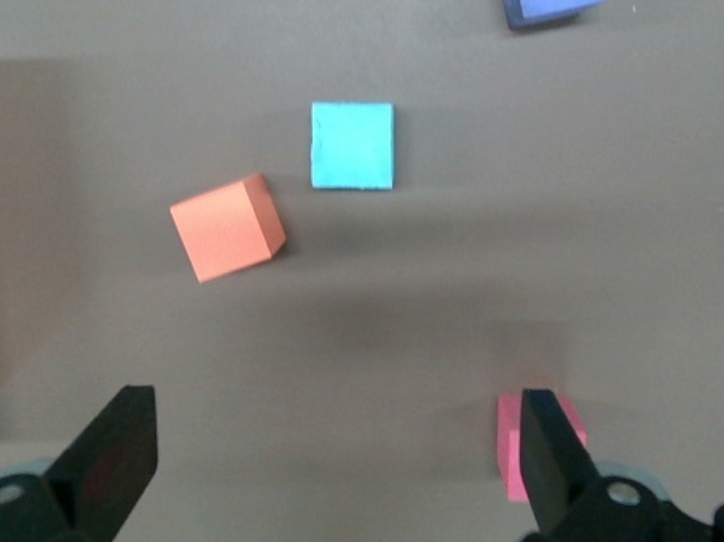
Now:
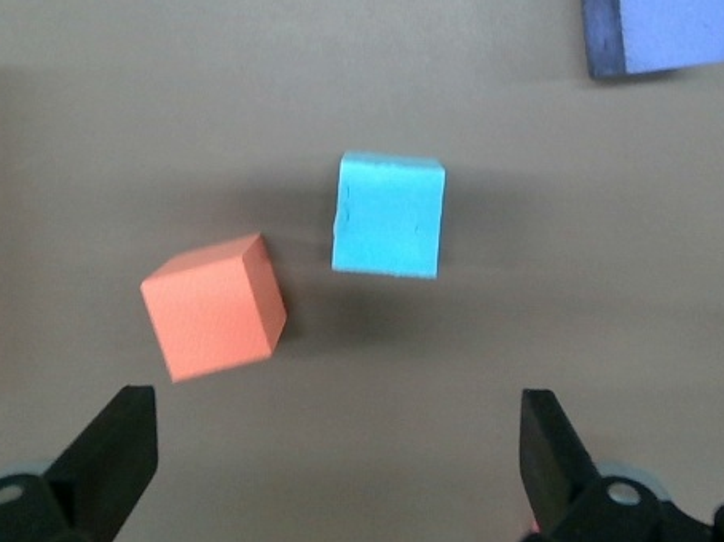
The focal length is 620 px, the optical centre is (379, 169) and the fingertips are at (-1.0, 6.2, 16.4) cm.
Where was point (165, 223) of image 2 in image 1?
[186, 170]
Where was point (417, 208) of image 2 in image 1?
[373, 136]
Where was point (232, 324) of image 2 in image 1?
[240, 235]
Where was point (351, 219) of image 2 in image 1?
[323, 148]
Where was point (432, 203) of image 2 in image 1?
[384, 131]
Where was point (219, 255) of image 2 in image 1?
[227, 184]
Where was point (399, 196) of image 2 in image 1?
[358, 128]
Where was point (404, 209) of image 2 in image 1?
[363, 138]
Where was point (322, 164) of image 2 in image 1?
[304, 114]
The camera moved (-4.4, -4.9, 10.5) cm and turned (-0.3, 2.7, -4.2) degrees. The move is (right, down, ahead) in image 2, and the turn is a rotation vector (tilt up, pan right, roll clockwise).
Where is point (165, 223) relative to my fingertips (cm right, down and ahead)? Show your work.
Match in image 1: (186, 170)
Lens distortion: small
With the camera's turn undone = (186, 170) rotated by (0.3, -2.7, 4.2) degrees = (154, 151)
Shift in y = 151 - 223 = -72 px
Pixels from centre = 151 - 169 = -18 px
Depth = (focal length * move down - pixels from centre * move ahead) / shift = (620 * (-4.9) - (-18) * 10.5) / (-72) = (-3038 - (-189)) / (-72) = -2849 / (-72) = 39.6 cm
Right of the camera = (x - centre x) * depth / focal length = (165 - 379) * 39.6 / 620 = -13.7 cm
Down from the camera = (y - centre y) * depth / focal length = (223 - 169) * 39.6 / 620 = 3.4 cm
From the fingertips = (right, down, depth) - fingertips = (-13.7, 3.4, 39.6) - (-1.0, 6.2, 16.4) = (-12.7, -2.8, 23.2) cm
Would the fingertips close on that exact spot? no
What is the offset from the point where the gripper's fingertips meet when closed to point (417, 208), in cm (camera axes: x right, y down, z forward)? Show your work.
Match in image 1: (373, 136)
Lens distortion: small
With the camera's turn undone = (373, 136) rotated by (0.3, -2.7, 4.2) degrees = (346, 131)
Shift in y = 131 - 208 = -77 px
Pixels from centre = 131 - 169 = -38 px
Depth = (focal length * move down - pixels from centre * move ahead) / shift = (620 * (-4.9) - (-38) * 10.5) / (-77) = (-3038 - (-399)) / (-77) = -2639 / (-77) = 34.3 cm
Right of the camera = (x - centre x) * depth / focal length = (417 - 379) * 34.3 / 620 = 2.1 cm
Down from the camera = (y - centre y) * depth / focal length = (208 - 169) * 34.3 / 620 = 2.2 cm
From the fingertips = (right, down, depth) - fingertips = (2.1, 2.2, 34.3) - (-1.0, 6.2, 16.4) = (3.1, -4.0, 17.9) cm
Would the fingertips close on that exact spot? no
